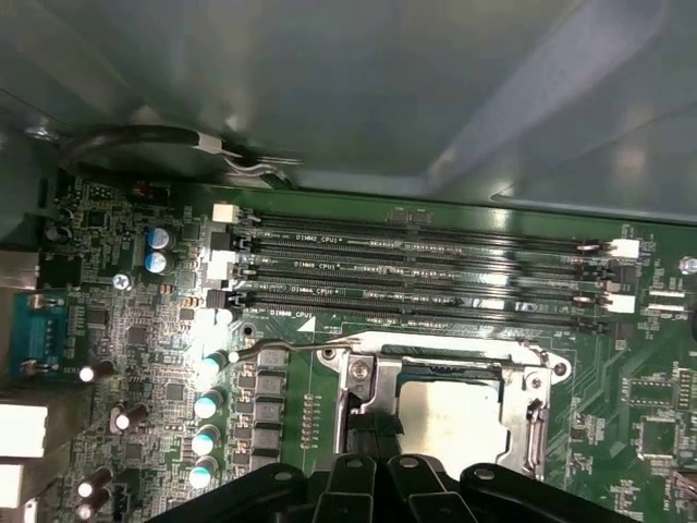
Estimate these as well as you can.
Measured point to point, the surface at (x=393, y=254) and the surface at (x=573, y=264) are 73 mm apart.
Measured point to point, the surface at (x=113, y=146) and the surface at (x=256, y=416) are 106 mm apart.
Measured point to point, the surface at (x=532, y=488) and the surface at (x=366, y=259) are 97 mm apart.
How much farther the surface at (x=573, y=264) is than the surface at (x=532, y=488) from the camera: 72 mm.
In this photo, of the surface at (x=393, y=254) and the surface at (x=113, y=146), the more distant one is the surface at (x=393, y=254).
